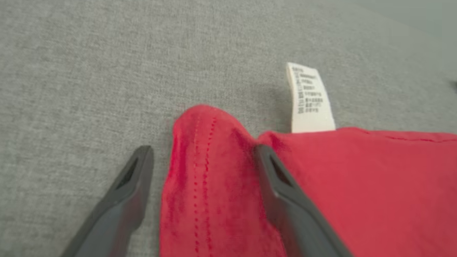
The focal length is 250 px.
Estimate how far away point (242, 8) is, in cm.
17.8
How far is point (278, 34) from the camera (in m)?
0.174
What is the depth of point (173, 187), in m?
0.096
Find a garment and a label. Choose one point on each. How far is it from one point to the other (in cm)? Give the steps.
Garment: at (427, 197), depth ≈ 12.4 cm
Label: at (311, 108), depth ≈ 12.7 cm
Difference across the image ≈ 7.4 cm
Depth difference = 12.7 − 12.4 = 0.3 cm
Distance = √(difference across the image² + depth difference²) = √(7.4² + 0.3²) = 7.4 cm
